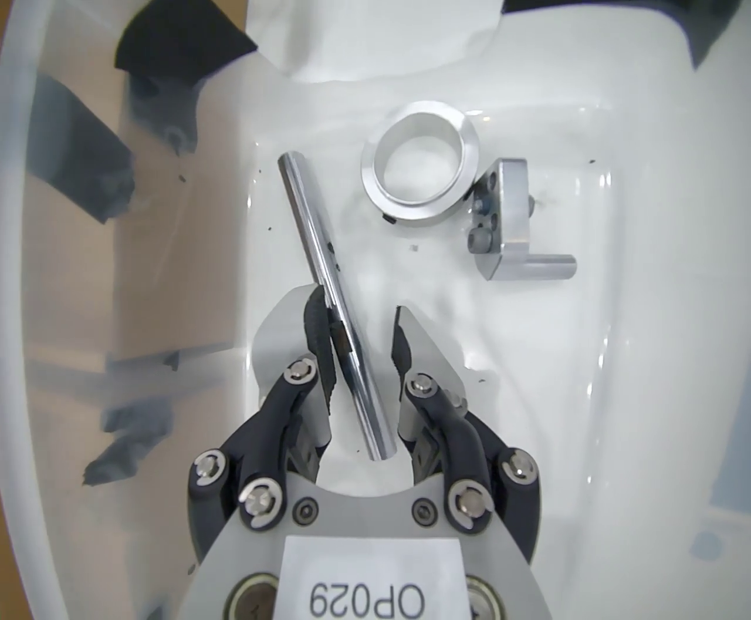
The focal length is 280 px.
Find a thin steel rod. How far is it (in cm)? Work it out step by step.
Position in the image: (328, 258)
Edge pixels: (290, 151), (385, 459)
Apparent span = √((385 - 290)² + (459 - 151)²) = 322 px
Physical span ≈ 15.0 cm
Depth = focal length × physical span / apparent span = 280 × 15.0 / 322 = 13.0 cm
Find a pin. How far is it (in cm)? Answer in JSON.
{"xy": [510, 229], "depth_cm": 9.6}
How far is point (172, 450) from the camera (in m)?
0.125
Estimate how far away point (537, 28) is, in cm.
10.9
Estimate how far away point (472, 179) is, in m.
0.110
